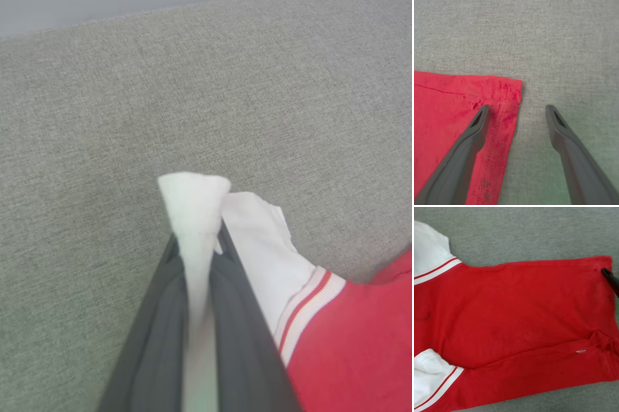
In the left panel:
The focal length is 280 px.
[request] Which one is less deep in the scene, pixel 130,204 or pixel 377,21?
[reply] Pixel 130,204.
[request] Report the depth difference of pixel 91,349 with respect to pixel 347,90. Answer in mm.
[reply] -61 millimeters.
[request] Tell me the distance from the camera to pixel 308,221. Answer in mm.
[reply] 182 millimeters.
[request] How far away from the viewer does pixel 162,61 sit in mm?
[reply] 189 millimeters.
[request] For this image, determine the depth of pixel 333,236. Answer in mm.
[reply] 184 millimeters.
